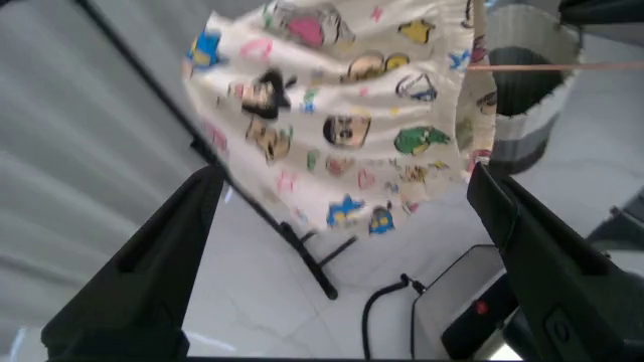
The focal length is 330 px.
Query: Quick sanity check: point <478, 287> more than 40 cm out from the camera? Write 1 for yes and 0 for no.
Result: 1
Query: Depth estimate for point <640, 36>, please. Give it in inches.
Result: Close to 54.4 in.
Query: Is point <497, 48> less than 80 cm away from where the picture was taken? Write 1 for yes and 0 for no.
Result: 0
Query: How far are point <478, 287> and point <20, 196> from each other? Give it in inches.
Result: approx 59.3 in
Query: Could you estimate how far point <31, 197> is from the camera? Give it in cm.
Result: It's 114.0 cm away.
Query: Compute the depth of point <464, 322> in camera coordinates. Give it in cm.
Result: Depth: 81.3 cm.
